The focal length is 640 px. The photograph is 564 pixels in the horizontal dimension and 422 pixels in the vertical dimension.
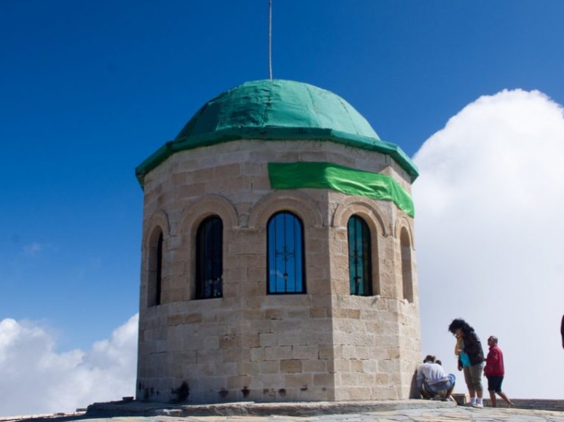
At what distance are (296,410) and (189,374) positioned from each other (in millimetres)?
2016

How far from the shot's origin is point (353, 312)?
1015cm

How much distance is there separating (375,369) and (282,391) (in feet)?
5.16

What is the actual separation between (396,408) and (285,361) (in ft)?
5.88

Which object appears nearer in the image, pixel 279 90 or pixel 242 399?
pixel 242 399

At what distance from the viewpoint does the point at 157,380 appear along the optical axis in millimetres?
10633

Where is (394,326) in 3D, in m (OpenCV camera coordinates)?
(1.86, 1.91, 10.50)

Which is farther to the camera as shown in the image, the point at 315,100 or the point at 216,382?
the point at 315,100

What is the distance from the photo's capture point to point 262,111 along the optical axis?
36.1ft

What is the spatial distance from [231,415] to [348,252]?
3263 mm

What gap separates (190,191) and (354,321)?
137 inches

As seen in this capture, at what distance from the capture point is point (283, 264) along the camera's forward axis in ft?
33.6

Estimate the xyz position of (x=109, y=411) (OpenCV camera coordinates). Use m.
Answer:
(-2.65, 3.08, 9.82)

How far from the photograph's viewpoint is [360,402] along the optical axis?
9.36 m

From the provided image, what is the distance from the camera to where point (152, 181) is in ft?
39.2

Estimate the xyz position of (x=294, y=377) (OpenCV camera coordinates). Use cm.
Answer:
(19, 254, 970)

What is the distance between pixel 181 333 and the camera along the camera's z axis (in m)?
10.4

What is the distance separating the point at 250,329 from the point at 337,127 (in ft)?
12.5

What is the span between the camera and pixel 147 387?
35.8ft

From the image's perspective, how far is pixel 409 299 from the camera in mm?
11660
